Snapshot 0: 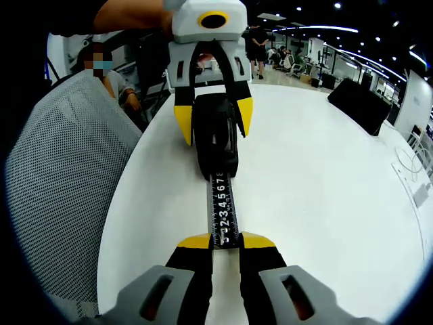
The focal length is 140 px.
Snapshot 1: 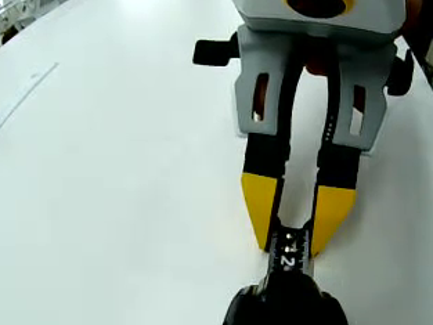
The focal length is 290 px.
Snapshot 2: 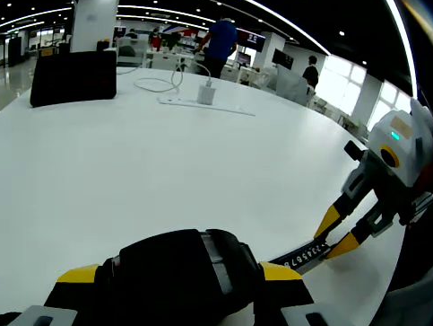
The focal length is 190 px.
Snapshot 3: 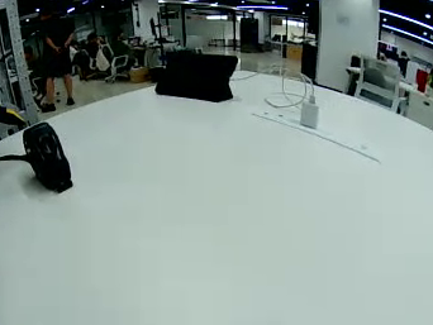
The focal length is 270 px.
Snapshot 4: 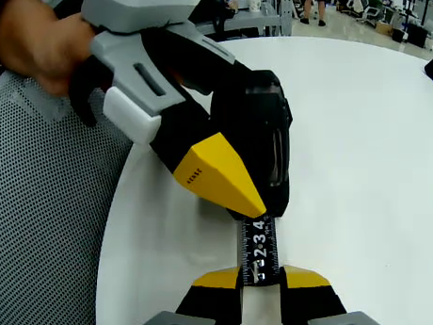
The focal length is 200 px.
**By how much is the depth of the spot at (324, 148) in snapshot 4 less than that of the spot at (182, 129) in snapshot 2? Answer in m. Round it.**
0.18 m

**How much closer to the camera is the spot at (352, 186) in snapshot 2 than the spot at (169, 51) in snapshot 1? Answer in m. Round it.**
0.20 m

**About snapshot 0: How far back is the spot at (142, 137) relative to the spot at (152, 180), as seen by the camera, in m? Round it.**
0.08 m

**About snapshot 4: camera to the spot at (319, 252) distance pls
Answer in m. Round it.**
0.12 m

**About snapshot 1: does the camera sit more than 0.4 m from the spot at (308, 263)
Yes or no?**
No

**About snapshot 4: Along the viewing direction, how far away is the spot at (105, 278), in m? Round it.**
0.14 m

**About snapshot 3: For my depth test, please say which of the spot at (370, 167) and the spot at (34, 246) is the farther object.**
The spot at (370, 167)

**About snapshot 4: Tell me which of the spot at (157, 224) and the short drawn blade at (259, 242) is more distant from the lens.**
The spot at (157, 224)

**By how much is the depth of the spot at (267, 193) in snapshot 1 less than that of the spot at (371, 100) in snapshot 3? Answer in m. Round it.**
2.49 m

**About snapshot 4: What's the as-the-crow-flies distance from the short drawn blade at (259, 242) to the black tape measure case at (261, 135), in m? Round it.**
0.06 m

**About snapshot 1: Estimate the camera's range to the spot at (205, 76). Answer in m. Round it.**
0.33 m

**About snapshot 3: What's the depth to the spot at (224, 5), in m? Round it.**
5.93 m

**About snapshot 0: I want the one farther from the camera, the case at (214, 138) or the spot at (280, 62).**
The spot at (280, 62)

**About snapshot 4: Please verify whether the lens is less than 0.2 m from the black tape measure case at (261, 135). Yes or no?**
Yes

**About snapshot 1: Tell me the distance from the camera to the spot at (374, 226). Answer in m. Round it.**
0.18 m

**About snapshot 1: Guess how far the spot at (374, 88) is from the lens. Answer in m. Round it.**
0.14 m

